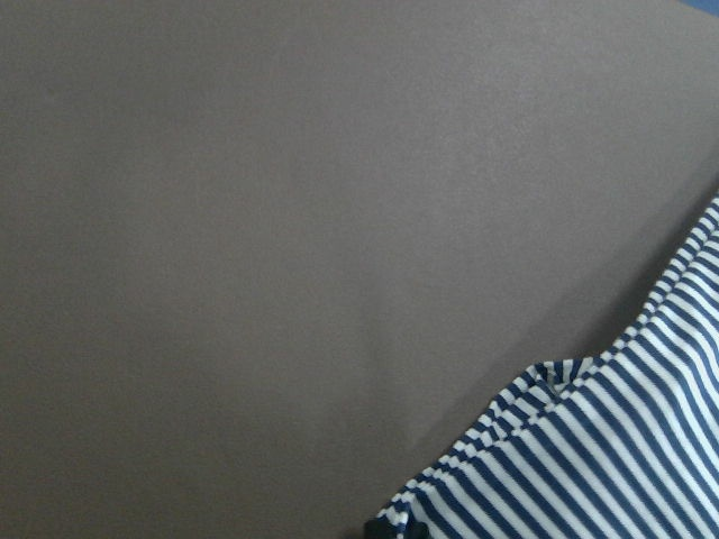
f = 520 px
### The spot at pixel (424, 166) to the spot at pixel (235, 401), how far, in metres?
~0.110 m

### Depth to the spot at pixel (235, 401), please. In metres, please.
That's 0.168 m.

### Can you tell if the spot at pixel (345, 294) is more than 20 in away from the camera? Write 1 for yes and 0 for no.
0

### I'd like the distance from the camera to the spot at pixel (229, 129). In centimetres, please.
18.5 cm, roughly.

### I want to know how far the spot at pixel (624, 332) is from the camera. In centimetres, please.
About 19.1 cm.

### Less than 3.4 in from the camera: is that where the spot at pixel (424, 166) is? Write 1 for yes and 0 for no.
0

